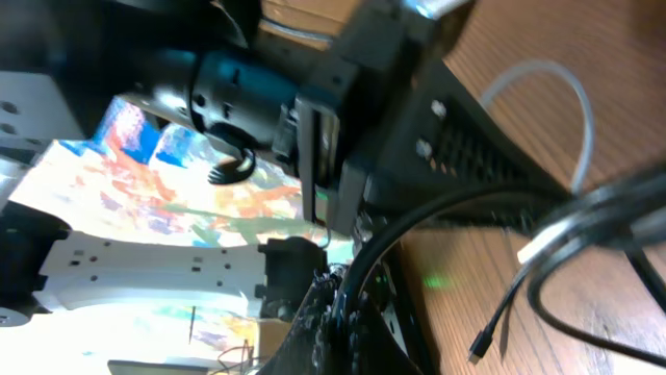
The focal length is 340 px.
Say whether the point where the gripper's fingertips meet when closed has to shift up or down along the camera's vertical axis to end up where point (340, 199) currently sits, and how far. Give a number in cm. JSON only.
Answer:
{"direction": "up", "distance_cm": 3.0}

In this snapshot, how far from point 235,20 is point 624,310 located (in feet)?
0.80

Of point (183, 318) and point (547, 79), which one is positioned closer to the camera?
point (547, 79)

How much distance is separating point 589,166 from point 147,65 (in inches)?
9.90

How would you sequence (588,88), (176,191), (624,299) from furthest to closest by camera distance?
(176,191) > (588,88) > (624,299)

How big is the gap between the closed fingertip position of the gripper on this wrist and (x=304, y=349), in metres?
0.04

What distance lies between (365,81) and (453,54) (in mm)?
318

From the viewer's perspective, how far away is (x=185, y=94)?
133mm

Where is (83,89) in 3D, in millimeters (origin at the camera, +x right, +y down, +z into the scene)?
(-99, -39, 134)

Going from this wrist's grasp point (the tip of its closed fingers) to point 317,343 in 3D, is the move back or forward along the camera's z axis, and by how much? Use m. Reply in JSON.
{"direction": "back", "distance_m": 0.034}

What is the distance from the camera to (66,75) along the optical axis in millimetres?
124

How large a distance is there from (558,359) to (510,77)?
216mm

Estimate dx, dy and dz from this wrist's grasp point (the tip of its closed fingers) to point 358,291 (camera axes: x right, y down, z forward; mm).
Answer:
(7, -10, -16)

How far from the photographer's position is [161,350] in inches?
58.16

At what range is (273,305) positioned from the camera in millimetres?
338

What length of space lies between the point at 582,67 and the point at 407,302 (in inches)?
10.84

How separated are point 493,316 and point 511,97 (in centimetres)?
18.0

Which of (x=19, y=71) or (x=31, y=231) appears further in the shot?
(x=31, y=231)

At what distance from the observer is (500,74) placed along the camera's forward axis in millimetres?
299

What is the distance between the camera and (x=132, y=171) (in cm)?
98.7

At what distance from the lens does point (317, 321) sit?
0.07m

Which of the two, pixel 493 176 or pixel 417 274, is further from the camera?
pixel 417 274

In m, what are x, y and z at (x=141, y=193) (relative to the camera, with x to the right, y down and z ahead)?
(-0.588, 0.023, 1.046)

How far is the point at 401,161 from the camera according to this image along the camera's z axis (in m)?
0.12

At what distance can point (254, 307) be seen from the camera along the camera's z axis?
33.2 centimetres

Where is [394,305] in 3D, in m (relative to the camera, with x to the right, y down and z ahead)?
(0.071, 0.131, 0.369)

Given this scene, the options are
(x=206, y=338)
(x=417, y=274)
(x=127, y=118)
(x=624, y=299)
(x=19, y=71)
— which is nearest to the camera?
(x=19, y=71)
